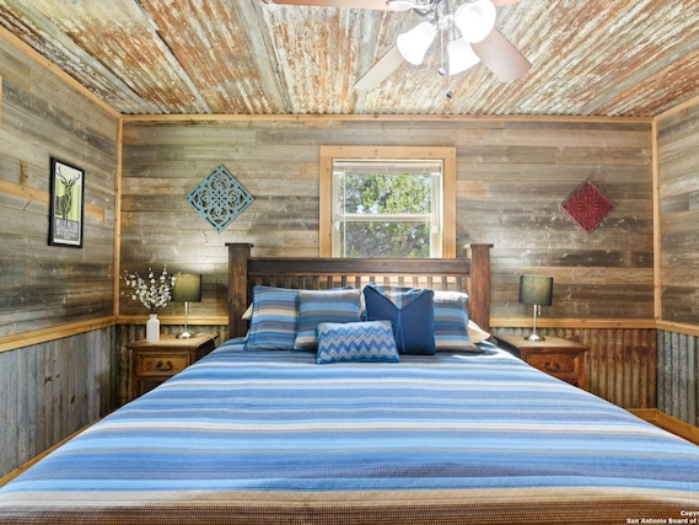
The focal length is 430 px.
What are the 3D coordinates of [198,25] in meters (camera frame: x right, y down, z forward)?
(-0.80, -1.25, 2.27)

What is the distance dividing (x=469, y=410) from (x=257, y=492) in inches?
32.5

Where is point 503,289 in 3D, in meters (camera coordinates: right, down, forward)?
(1.26, 0.22, 3.58)

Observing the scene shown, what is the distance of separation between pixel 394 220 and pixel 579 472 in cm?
269

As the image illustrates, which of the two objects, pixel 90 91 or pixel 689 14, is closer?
pixel 689 14

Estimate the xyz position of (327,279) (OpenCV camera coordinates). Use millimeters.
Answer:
(-175, 135, 3380)

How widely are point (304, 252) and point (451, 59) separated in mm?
2005

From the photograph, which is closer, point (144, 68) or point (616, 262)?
point (144, 68)

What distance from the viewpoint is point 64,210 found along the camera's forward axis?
2.84 metres

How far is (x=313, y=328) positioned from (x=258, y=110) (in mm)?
1883

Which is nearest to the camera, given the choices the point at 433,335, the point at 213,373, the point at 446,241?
the point at 213,373

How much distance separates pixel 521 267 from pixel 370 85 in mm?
2094

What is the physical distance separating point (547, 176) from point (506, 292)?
1007 millimetres

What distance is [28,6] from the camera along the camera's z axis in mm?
2116

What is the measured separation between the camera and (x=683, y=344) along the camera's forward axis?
334cm

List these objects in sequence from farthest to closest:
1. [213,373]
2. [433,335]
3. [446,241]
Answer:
1. [446,241]
2. [433,335]
3. [213,373]

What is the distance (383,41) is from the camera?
7.96 feet

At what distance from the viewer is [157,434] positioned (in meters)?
1.28

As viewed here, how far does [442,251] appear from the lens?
3.56 meters

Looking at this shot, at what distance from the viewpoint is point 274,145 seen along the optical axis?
3.56 metres

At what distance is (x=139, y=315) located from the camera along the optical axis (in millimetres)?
3515

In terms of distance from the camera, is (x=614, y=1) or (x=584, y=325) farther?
(x=584, y=325)

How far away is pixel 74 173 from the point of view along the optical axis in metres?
2.94
